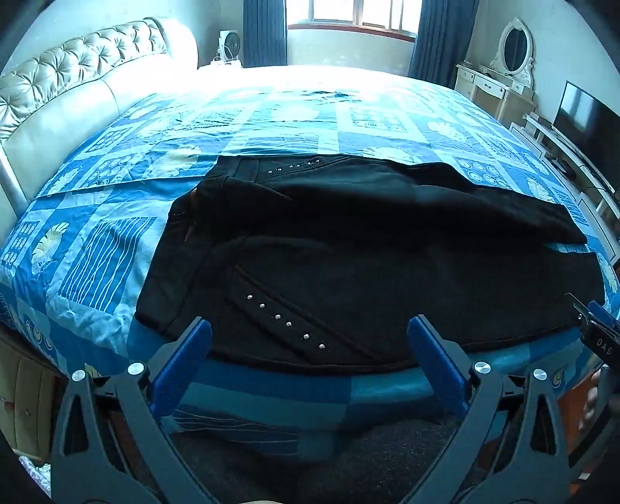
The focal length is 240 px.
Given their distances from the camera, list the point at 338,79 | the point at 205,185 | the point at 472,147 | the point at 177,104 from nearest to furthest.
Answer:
1. the point at 205,185
2. the point at 472,147
3. the point at 177,104
4. the point at 338,79

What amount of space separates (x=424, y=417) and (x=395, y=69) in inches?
134.00

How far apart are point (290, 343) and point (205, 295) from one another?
93mm

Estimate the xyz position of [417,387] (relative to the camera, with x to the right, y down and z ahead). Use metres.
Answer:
(0.095, 0.119, 0.169)

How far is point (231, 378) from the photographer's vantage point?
0.572ft

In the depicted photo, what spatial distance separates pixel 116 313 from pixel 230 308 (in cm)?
15.1

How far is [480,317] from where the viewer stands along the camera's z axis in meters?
0.198

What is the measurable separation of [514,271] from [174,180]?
549mm

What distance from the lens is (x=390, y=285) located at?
8.77 inches

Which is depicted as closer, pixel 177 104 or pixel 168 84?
pixel 177 104

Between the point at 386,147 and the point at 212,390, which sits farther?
the point at 386,147

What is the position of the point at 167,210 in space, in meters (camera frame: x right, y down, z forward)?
(-0.210, -0.060, 0.304)

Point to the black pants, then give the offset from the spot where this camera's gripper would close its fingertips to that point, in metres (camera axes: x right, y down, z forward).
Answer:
(348, 252), offset (0.041, -0.033, 0.116)

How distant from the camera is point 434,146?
46.5 centimetres

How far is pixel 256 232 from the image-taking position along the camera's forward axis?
258 mm

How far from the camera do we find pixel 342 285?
22.2cm

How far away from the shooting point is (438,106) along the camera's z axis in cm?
74.1

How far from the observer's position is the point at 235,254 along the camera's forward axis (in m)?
0.237

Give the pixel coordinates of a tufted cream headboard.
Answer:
[69, 78]
